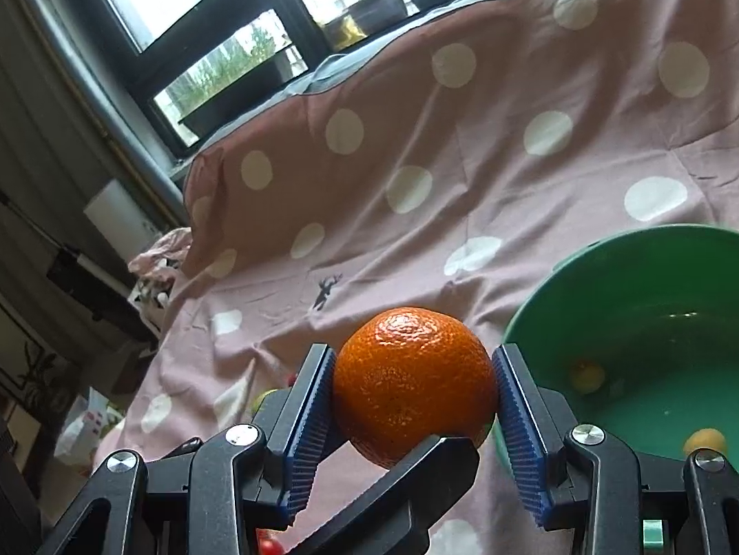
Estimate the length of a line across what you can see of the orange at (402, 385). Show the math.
True size: about 4.1 cm
Edges: (333, 401), (492, 365)
Size in the image = sqrt((492 - 333)^2 + (401 - 365)^2) = 163 px
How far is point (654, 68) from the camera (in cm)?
43.3
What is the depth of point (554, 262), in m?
0.39
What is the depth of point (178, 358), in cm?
57.8
